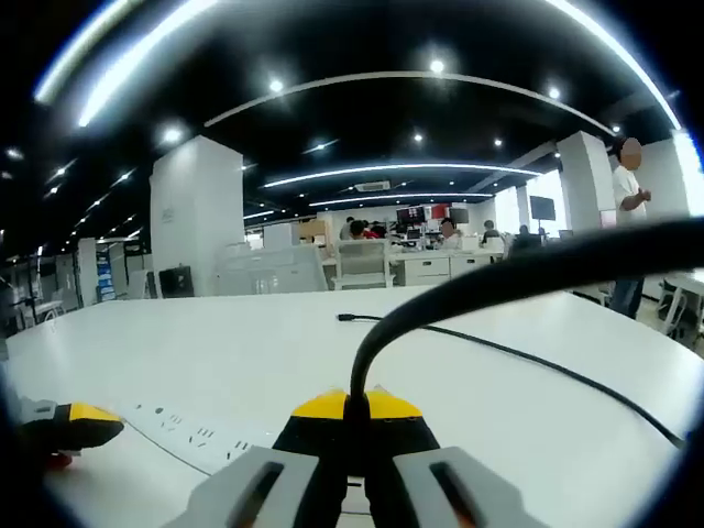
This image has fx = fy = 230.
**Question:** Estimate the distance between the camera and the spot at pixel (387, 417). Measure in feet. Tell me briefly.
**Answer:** Somewhere near 0.3 ft.

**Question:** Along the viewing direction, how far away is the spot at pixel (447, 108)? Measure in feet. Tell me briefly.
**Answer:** About 8.4 ft.

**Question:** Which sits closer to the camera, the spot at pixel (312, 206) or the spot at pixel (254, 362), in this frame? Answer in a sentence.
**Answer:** The spot at pixel (254, 362) is nearer the lens.

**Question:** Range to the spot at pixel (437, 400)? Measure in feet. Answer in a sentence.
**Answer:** That's 0.6 ft.

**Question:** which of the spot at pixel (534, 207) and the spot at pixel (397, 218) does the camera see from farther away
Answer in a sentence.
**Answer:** It's the spot at pixel (397, 218).

